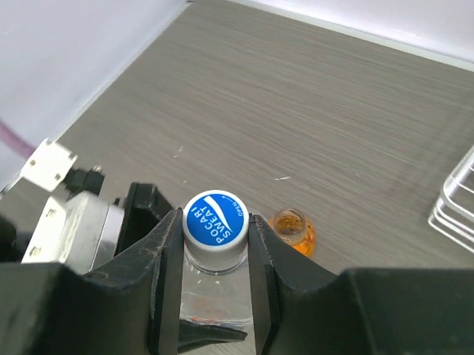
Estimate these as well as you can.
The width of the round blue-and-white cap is 26 mm.
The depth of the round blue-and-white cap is 133 mm.
